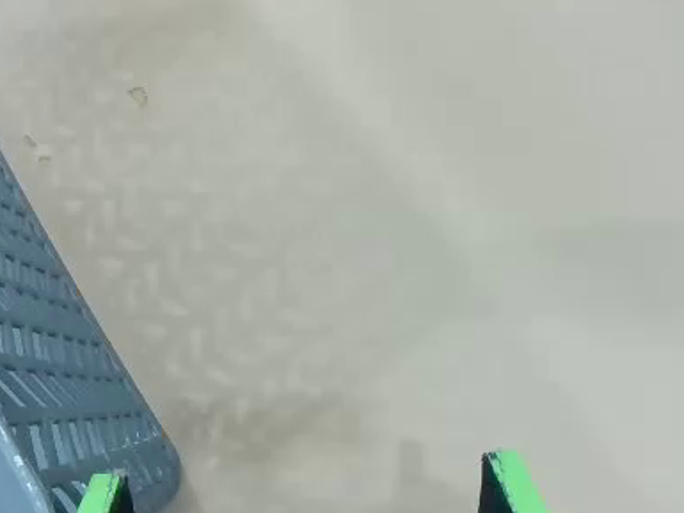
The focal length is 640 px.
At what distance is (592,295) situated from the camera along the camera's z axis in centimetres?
25.1

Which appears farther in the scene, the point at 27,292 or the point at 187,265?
the point at 187,265

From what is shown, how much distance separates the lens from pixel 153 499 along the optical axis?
0.227 meters

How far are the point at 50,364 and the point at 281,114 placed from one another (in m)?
0.143

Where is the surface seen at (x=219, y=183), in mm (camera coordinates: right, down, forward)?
(-52, -31, 271)

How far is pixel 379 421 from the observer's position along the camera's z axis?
0.247 m

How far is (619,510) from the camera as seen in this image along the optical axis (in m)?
0.233

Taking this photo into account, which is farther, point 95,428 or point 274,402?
point 274,402

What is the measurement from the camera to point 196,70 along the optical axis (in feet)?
0.928

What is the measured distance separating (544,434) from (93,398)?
0.572ft

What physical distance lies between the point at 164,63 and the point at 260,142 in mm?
65

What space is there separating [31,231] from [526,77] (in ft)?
0.751

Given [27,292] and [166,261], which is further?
[166,261]

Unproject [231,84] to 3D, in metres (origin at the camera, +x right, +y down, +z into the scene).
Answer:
(-0.049, -0.078, 0.280)

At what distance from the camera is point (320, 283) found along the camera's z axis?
26.0cm

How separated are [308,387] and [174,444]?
6.1 cm

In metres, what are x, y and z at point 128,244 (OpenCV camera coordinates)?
(-0.092, -0.006, 0.269)

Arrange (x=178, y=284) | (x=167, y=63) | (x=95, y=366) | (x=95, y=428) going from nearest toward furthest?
(x=95, y=428), (x=95, y=366), (x=178, y=284), (x=167, y=63)

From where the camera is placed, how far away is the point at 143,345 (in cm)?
26.0

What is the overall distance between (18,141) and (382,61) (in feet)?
0.587

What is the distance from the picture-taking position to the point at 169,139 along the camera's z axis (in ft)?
0.908

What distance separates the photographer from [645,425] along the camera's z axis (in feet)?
0.785

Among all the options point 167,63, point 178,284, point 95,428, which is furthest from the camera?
point 167,63
